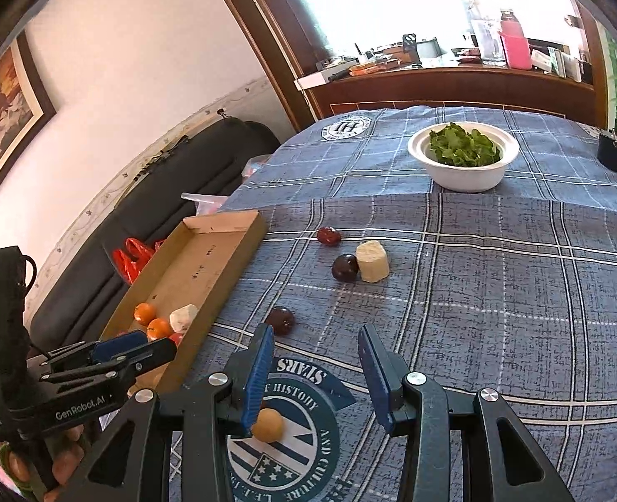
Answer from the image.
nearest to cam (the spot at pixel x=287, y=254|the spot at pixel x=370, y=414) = the spot at pixel x=370, y=414
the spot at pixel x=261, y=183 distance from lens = 0.520 m
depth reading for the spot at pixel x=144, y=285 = 0.385 m
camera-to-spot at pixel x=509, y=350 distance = 0.136 m
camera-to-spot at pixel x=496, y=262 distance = 0.192 m
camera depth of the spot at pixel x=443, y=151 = 0.267 m
